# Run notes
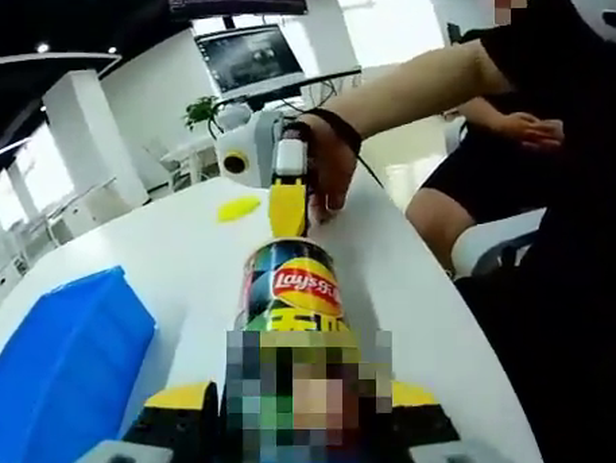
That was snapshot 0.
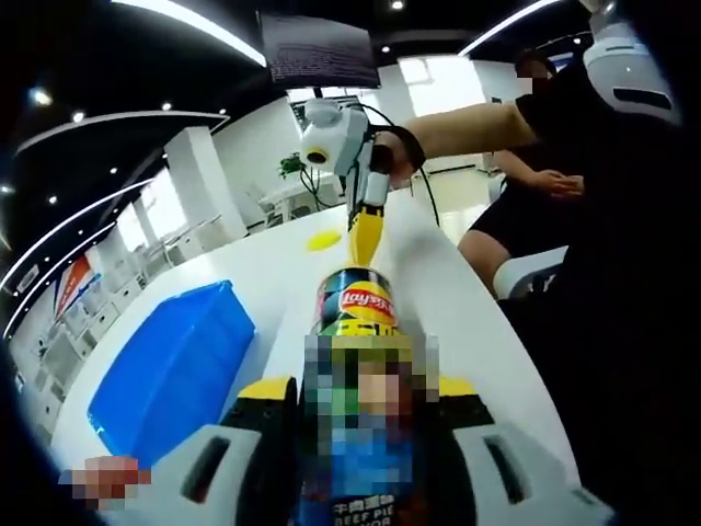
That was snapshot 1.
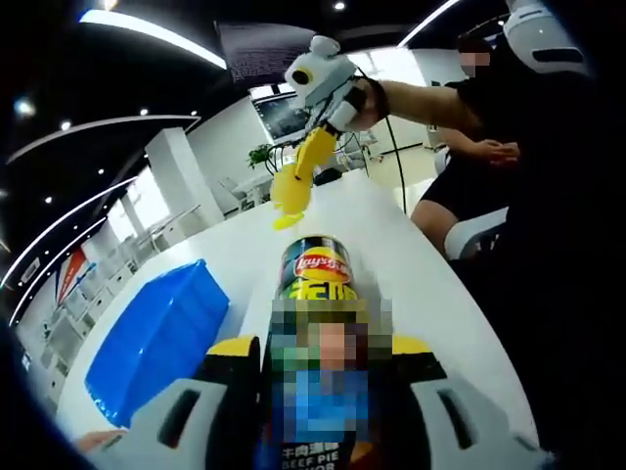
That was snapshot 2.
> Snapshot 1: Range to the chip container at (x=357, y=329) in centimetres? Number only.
12.8
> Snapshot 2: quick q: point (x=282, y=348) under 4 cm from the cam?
No
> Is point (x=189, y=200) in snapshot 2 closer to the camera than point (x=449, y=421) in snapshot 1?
No
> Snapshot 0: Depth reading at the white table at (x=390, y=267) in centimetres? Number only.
23.2
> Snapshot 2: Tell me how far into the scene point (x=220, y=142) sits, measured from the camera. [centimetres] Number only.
415.6
